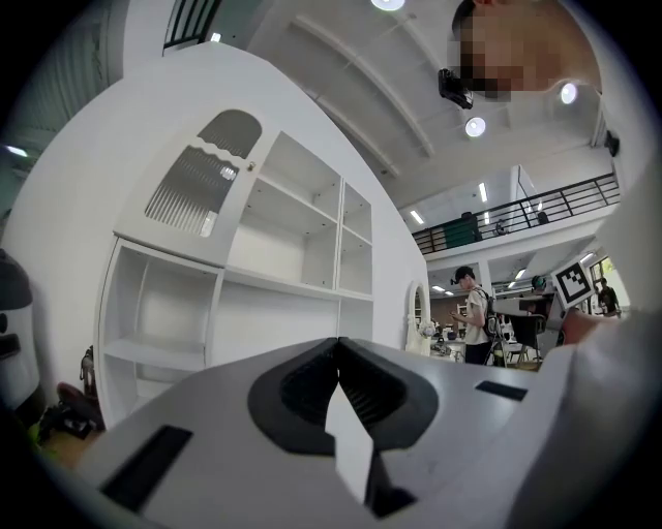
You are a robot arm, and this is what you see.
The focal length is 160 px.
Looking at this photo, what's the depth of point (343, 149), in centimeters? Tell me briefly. Along the camera's viewing axis, point (343, 149) is 139.9 cm out.
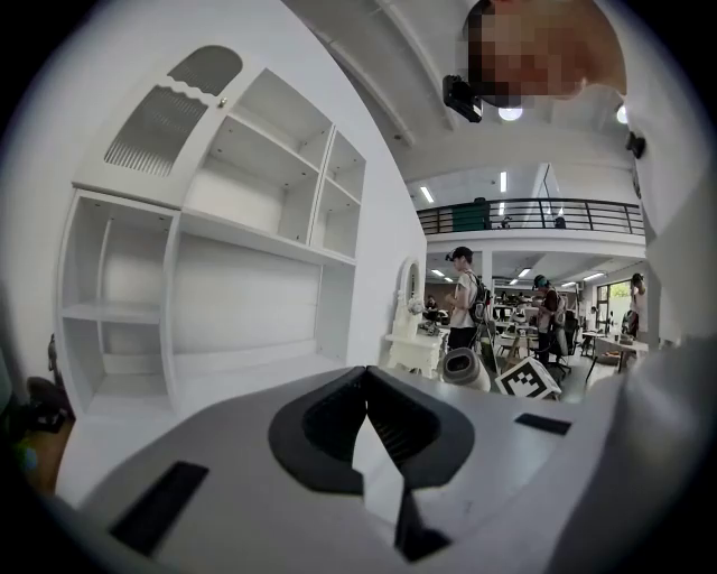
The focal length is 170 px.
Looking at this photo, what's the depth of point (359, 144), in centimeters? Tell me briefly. Along the camera's viewing axis, point (359, 144) is 112.6 cm out.
